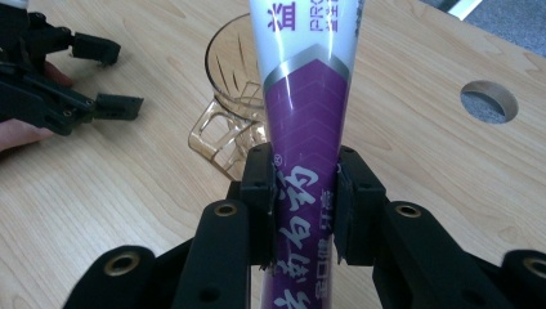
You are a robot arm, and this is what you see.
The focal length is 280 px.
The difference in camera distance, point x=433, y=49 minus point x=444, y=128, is 41 mm.
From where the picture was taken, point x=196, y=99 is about 282 mm away.
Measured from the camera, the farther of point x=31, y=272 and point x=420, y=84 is point x=420, y=84.
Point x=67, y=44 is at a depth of 273 mm.
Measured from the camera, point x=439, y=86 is 273 mm away.
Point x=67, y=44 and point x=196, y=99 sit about 136 mm from each other.
